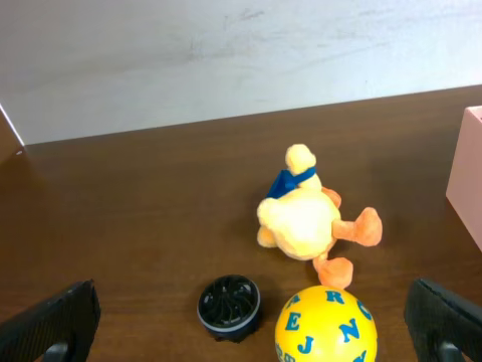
If someone said the camera shows the yellow lettered ball on the gripper's right, would you disagree or agree?
agree
Suppose the yellow lettered ball moved straight down the image without any sideways drift. Would it end up in the right half of the frame?
yes
Treating the picture as a map oriented with south at the top, which is further south: the yellow lettered ball or the yellow plush duck?
the yellow plush duck
